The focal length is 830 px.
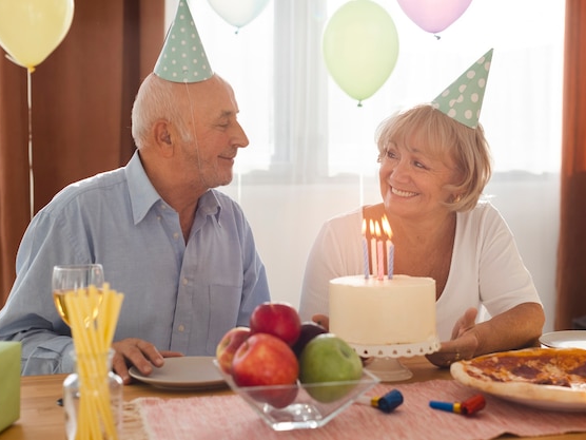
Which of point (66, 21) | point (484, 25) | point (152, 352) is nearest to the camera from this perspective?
point (152, 352)

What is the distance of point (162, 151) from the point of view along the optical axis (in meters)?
2.09

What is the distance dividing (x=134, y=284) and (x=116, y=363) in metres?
0.48

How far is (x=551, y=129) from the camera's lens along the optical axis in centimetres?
370

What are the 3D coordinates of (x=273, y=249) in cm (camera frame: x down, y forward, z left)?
(12, 340, 8)

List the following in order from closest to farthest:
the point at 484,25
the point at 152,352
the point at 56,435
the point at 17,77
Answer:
the point at 56,435 → the point at 152,352 → the point at 17,77 → the point at 484,25

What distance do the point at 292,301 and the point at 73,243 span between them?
1636 millimetres

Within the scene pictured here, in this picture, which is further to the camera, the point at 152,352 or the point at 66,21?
the point at 66,21

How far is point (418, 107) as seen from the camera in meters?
2.18

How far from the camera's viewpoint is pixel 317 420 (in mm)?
1177

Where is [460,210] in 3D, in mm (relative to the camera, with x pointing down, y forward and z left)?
(-26, 2242, -451)

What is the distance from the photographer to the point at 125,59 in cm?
314

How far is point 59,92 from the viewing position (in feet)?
10.0

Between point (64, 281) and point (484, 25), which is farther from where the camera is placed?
point (484, 25)

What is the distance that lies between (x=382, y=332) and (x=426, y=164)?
0.88 metres

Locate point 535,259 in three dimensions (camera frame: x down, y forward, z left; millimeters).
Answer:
(177, 3770, -1102)

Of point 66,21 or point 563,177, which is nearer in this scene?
point 66,21

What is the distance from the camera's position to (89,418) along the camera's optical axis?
103 cm

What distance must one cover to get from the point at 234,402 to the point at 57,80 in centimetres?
205

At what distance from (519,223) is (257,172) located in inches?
48.1

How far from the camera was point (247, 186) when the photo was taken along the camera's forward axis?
3.35 meters

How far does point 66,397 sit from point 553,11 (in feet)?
10.5

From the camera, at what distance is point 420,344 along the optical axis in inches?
55.5
